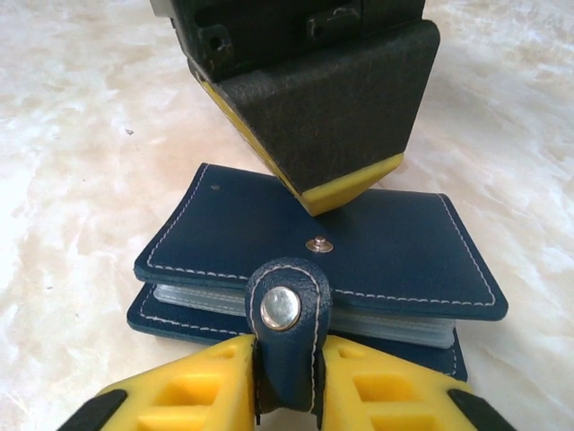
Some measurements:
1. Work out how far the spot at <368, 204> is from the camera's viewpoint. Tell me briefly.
I'd say 13.4 cm.
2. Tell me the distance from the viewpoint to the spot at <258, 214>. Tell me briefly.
Roughly 12.5 cm from the viewpoint.
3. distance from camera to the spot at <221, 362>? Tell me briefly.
About 7.4 cm.
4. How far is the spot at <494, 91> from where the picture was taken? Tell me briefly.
Roughly 24.4 cm from the viewpoint.
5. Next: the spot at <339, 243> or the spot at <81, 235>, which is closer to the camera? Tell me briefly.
The spot at <339, 243>, by the look of it.
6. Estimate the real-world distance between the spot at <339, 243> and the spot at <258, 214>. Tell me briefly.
The distance is about 3.0 cm.
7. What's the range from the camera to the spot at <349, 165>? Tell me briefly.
10.2 cm.
